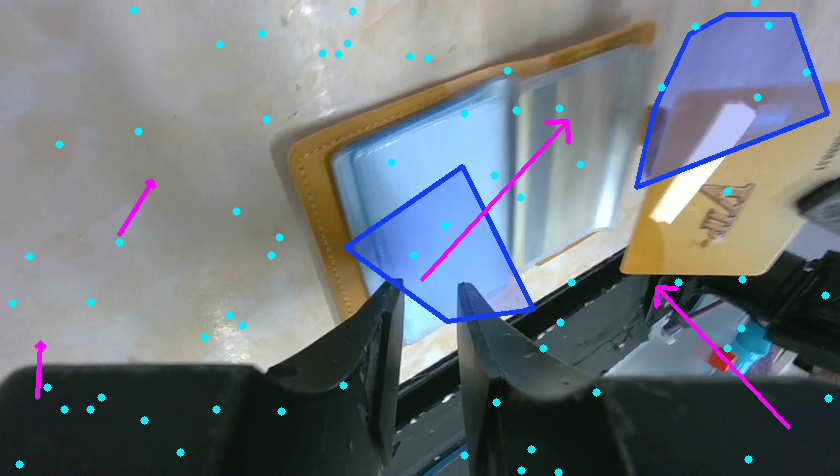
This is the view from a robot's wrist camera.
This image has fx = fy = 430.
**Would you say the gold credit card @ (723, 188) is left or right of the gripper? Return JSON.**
{"value": "right"}

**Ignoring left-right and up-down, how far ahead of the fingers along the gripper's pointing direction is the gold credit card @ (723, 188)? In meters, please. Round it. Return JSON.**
{"value_m": 0.02}

